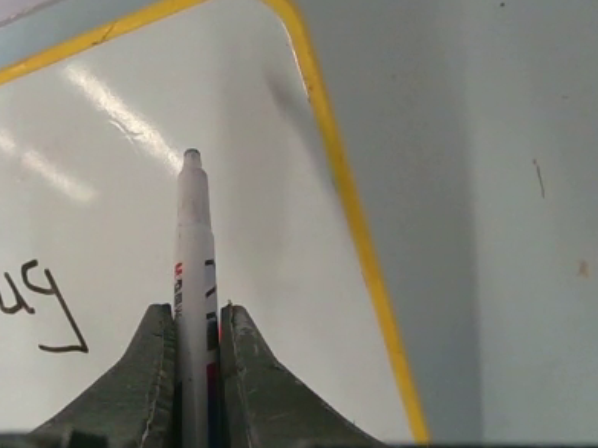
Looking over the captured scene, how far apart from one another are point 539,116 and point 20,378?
0.324 m

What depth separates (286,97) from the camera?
226 millimetres

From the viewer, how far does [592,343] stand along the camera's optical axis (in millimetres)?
342

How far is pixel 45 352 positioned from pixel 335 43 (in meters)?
0.310

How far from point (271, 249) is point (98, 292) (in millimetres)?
84

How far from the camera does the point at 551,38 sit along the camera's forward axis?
0.427 metres

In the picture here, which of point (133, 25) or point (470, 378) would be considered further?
point (470, 378)

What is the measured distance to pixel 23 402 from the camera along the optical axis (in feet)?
1.035

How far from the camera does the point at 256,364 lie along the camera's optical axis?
0.103 m

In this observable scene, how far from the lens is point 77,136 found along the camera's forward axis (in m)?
0.251

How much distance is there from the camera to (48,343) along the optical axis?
0.296 metres

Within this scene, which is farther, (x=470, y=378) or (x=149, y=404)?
(x=470, y=378)

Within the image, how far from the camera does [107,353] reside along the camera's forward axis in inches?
11.37

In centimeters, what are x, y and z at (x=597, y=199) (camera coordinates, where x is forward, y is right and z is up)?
(37.3, 15.6, 1.3)

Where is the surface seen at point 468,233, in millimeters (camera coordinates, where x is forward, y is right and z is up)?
(391, 95, -6)

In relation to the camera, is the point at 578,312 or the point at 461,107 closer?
the point at 578,312

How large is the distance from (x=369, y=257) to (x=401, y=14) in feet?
0.955

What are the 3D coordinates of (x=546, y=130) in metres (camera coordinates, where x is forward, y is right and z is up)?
(0.401, 0.140, 0.053)

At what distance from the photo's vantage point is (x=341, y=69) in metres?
0.480

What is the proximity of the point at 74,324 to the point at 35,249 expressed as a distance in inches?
1.52

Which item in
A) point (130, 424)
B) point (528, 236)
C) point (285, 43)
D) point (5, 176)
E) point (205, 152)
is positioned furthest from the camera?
point (528, 236)

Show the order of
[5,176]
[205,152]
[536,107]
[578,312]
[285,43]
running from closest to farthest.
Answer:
1. [285,43]
2. [205,152]
3. [5,176]
4. [578,312]
5. [536,107]
